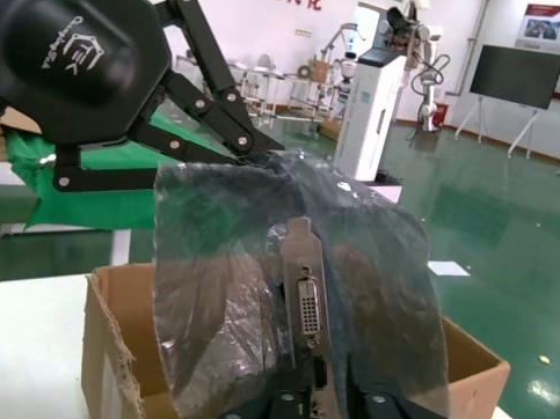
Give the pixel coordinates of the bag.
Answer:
(224, 288)

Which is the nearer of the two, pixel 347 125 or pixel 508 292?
pixel 508 292

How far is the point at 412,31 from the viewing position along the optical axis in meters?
3.059

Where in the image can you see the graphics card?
[306, 317]

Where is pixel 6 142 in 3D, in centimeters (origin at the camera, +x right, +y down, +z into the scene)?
(-77.2, -18.9, 131.6)

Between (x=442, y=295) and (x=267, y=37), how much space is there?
542.6cm

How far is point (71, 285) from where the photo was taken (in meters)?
0.695

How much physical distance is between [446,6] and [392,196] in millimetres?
5897

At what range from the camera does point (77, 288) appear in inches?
27.08

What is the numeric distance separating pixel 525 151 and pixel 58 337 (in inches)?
289.20

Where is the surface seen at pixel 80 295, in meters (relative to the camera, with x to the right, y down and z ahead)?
(-0.288, 0.125, 0.675)

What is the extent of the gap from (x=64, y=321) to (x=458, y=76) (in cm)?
805.3

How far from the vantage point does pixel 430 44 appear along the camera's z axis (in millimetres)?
2977

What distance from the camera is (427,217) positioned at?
3.582 metres

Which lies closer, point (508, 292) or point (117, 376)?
point (117, 376)

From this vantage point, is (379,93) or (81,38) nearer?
(81,38)

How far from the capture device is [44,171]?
3.775 ft

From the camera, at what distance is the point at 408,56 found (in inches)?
122.63

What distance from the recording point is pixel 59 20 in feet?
0.651
